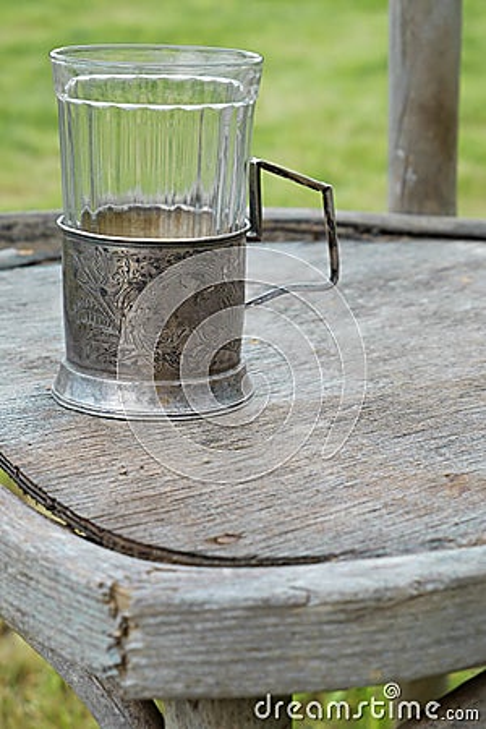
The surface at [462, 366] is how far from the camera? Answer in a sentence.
The surface at [462, 366] appears at a camera distance of 0.73 m.

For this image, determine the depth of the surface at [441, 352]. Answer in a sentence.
From where the picture was taken, the surface at [441, 352] is about 0.74 m away.

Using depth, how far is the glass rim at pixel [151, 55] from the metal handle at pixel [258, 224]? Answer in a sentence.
The Euclidean distance from the glass rim at pixel [151, 55] to the metal handle at pixel [258, 224] measures 0.08 m.

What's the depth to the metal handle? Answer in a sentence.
Seen from the camera, the metal handle lies at a depth of 0.69 m.

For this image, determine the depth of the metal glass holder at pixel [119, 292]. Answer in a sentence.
In this image, the depth of the metal glass holder at pixel [119, 292] is roughly 0.65 m.

